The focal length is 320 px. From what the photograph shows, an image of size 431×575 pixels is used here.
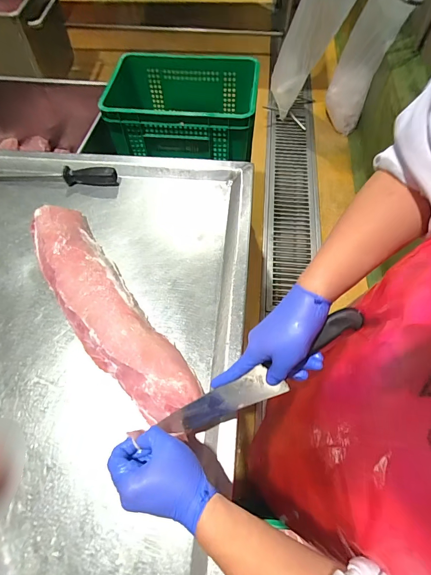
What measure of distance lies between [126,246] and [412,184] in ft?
1.721

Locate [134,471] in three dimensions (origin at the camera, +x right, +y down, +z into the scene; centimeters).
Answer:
(-9.0, 20.4, 35.3)

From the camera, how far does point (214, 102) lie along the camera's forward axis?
4.394ft

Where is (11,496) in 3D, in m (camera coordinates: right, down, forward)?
(-0.312, 0.319, 0.486)

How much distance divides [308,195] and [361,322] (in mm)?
1685

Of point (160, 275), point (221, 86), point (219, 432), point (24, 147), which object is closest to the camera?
point (219, 432)

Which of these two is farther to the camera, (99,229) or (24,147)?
(24,147)

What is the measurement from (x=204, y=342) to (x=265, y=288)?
1025mm

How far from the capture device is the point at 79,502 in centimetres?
47.8

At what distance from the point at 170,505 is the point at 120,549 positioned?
0.627 feet

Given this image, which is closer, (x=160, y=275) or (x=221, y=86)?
(x=160, y=275)

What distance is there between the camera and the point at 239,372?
0.423 m

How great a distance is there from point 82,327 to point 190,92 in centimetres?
113.5

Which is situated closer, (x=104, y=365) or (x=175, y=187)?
(x=104, y=365)

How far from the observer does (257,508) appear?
92.9 cm

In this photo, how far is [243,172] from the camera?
751 millimetres

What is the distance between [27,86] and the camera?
1.303 m

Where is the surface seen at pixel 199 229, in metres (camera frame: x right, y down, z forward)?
(-0.034, -0.125, 0.710)

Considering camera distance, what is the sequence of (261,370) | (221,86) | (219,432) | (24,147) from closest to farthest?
(261,370) → (219,432) → (221,86) → (24,147)

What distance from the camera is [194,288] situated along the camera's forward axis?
63.7 centimetres

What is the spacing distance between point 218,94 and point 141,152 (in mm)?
412

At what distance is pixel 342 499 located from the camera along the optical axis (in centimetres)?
31.9

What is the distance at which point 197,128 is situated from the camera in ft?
3.583
